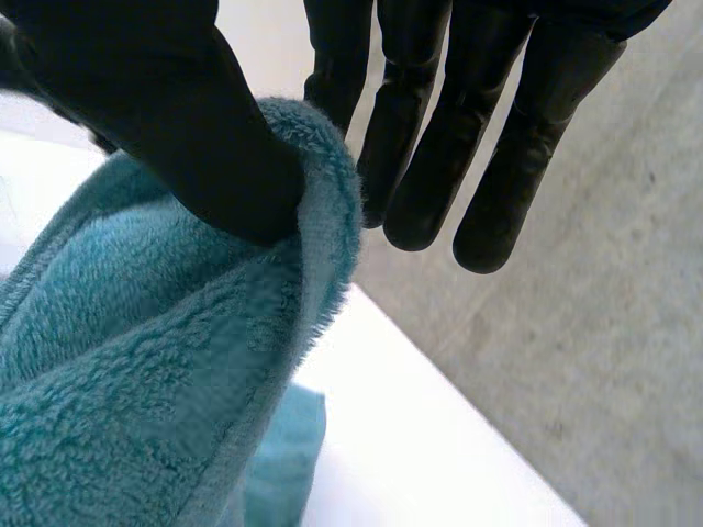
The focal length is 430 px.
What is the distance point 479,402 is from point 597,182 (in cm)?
38.1

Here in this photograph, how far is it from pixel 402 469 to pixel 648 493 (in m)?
0.338

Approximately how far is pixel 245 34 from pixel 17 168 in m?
0.436

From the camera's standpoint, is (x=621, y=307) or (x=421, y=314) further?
(x=421, y=314)

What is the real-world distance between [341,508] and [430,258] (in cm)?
45.1

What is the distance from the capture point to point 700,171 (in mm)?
543

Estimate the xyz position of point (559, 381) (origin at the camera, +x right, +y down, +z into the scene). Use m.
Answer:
(0.311, 0.179, 0.631)

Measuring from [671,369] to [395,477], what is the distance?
38.2 centimetres

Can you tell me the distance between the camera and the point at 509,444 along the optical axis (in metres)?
0.667

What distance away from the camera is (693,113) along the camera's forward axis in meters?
0.551

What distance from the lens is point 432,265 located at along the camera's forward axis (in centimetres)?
76.7

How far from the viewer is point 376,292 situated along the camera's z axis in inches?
32.87

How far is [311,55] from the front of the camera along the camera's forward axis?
888mm

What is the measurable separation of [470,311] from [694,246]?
31.2cm

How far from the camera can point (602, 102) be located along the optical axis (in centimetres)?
61.5

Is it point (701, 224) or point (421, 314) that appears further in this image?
point (421, 314)

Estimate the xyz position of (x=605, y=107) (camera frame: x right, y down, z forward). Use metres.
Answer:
(0.368, -0.218, 0.612)

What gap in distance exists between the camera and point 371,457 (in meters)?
0.497

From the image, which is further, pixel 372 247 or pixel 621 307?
pixel 372 247

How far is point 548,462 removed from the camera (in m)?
0.634

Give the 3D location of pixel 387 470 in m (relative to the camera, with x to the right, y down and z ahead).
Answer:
(0.045, 0.241, 0.493)
